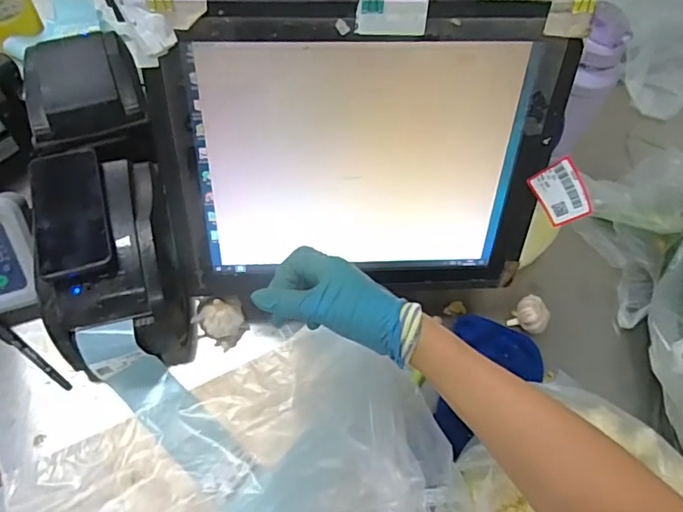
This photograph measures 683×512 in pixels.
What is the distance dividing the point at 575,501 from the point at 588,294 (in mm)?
457

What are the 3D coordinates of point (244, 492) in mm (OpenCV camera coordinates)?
(-108, 265, 584)

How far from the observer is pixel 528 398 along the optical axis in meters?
0.382

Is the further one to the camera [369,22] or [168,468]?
[168,468]

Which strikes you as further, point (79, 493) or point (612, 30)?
point (612, 30)

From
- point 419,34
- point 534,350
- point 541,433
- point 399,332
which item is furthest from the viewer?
point 534,350

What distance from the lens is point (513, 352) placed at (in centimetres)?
69.2

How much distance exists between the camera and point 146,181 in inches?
25.29

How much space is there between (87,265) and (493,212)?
0.457 metres

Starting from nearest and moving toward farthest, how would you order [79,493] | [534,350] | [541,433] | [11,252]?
[541,433], [79,493], [11,252], [534,350]

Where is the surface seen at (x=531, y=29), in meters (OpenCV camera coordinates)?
(0.175, -0.208, 0.483)

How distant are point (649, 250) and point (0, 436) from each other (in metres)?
0.890

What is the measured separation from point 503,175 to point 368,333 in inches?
10.48

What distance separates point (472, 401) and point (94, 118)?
22.41 inches

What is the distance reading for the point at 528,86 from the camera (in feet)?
1.697

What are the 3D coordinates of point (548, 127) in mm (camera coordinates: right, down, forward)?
(213, -132, 541)

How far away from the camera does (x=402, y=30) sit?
18.53 inches

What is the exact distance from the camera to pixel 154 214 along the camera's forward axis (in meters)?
0.616

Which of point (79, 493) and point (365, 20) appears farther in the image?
point (79, 493)

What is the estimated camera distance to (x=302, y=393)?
0.619m

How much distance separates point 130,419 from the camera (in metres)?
0.617

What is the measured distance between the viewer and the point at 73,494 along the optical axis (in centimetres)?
57.2

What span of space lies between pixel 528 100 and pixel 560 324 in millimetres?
369
